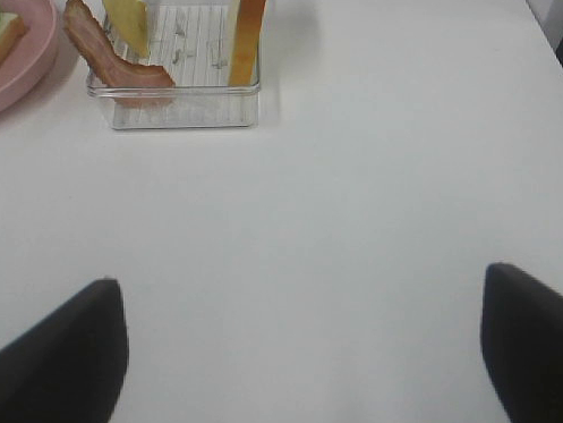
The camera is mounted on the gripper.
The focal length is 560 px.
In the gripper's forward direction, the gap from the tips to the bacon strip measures 0.344 metres.
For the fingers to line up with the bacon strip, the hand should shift 0.132 metres to the left.
